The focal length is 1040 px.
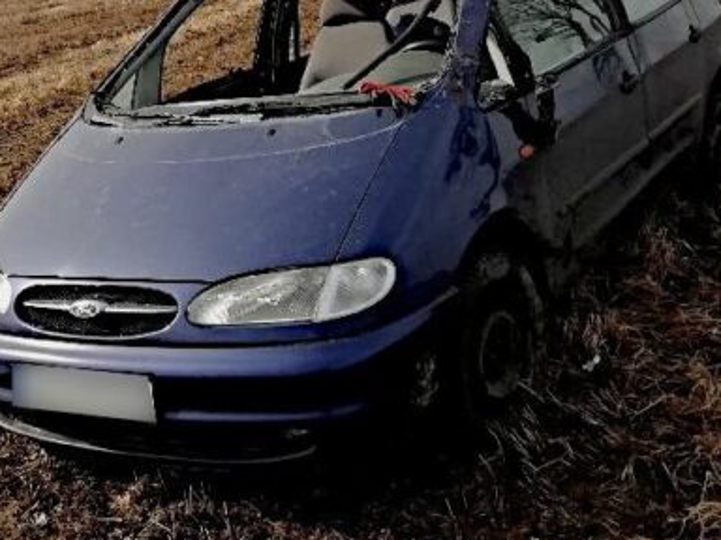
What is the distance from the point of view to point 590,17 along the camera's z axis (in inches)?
163

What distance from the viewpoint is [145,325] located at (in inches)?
109

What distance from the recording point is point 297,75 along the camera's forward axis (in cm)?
482

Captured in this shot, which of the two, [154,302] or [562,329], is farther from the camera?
[562,329]

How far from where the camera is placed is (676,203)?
16.8 feet

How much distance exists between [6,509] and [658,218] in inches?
124

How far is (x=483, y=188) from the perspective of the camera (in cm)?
314

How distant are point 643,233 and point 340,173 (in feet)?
7.09

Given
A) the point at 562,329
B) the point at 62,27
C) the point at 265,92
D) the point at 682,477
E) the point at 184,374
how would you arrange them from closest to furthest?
1. the point at 184,374
2. the point at 682,477
3. the point at 562,329
4. the point at 265,92
5. the point at 62,27

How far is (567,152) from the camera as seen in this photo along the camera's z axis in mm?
3695

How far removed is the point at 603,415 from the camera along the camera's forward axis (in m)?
3.49

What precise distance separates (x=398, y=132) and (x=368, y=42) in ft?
4.19

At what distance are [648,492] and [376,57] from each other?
5.58 feet

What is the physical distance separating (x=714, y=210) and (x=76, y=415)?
3.57m

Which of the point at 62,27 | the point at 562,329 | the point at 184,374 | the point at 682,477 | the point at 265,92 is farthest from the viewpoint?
the point at 62,27

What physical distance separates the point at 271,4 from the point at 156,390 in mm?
2664

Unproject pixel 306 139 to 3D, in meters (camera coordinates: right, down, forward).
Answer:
(-0.17, -0.40, 3.20)

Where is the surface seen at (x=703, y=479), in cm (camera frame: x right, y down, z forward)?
(96, 59, 315)

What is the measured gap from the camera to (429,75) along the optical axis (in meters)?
3.45

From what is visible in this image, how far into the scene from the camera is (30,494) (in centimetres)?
332

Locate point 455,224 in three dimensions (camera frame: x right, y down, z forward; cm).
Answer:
(26, -13, 298)

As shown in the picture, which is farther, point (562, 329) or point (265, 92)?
point (265, 92)

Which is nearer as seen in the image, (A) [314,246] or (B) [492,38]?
(A) [314,246]
